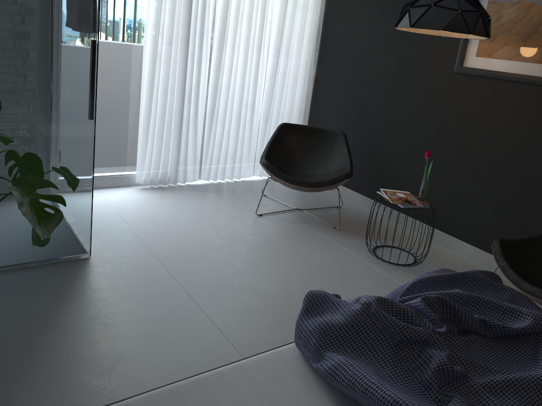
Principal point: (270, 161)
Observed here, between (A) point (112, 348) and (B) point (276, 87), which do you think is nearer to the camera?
(A) point (112, 348)

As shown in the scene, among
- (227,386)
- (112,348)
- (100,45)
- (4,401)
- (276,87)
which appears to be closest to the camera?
(227,386)

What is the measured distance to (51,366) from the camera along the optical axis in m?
1.90

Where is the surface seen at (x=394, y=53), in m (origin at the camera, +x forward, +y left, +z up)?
(4.03, -1.06, 0.93)

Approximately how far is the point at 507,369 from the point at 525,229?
207cm

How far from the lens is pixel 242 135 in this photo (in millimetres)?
4559

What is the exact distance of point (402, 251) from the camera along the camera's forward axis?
348 centimetres

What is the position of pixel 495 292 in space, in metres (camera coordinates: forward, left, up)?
(1.71, -0.82, -0.48)

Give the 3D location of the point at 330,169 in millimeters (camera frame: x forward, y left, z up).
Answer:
(4065, -513, -71)

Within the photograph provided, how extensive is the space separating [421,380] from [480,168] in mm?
2499

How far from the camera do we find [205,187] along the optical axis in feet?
14.2

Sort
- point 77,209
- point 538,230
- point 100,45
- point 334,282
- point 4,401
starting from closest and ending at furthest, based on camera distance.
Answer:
point 4,401 → point 77,209 → point 334,282 → point 538,230 → point 100,45

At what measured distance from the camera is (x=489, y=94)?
335 centimetres

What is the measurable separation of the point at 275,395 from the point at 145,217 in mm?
2402

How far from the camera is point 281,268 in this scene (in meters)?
2.98

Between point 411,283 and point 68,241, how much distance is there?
1.96m

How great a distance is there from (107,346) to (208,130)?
2.52 m

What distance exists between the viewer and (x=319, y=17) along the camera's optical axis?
15.4 ft

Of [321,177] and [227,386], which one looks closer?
[227,386]

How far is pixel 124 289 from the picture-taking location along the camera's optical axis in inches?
99.1

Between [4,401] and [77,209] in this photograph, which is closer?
[4,401]

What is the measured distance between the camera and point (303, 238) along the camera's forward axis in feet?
11.4

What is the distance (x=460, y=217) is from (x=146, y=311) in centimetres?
243
